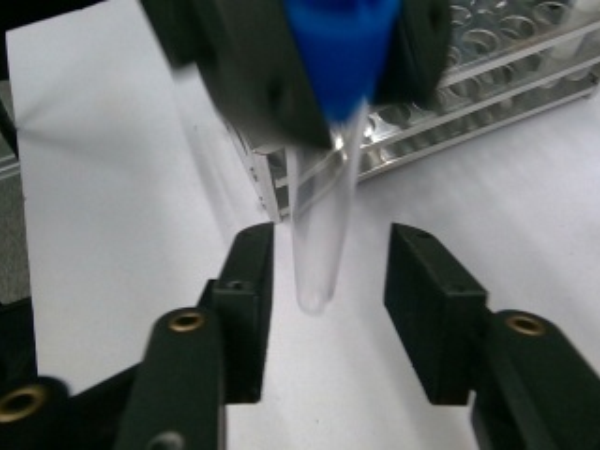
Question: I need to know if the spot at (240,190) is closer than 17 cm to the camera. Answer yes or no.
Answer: no

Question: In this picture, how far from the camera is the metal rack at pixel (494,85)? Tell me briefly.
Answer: Somewhere near 24.2 cm.

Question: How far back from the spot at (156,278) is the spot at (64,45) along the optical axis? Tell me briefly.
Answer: Depth difference is 11.7 cm.

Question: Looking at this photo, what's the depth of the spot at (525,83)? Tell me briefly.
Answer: Somewhere near 24.3 cm.

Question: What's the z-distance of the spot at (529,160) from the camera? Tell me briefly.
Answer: Maybe 26.6 cm.

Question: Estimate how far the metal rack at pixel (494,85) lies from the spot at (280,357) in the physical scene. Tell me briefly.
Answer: Just about 19.9 cm.

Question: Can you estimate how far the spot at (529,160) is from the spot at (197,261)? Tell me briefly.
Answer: Roughly 22.1 cm in a straight line.

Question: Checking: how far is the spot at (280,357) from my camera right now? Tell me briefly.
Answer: Maybe 21.5 cm.

